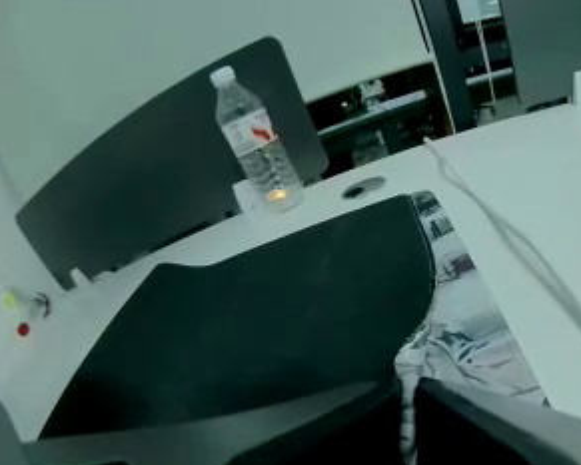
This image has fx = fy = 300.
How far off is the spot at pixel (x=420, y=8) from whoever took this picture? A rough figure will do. I'd say 51 cm.
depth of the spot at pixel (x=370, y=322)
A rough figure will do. Around 19 cm.
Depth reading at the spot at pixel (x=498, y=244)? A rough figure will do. That's 19 cm.
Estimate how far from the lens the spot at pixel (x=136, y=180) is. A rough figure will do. Roughly 60 cm from the viewpoint.
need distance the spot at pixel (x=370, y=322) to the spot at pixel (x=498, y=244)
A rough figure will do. My estimate is 11 cm.
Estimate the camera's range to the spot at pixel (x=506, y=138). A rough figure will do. 34 cm.
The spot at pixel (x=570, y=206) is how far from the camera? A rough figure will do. Roughly 17 cm.
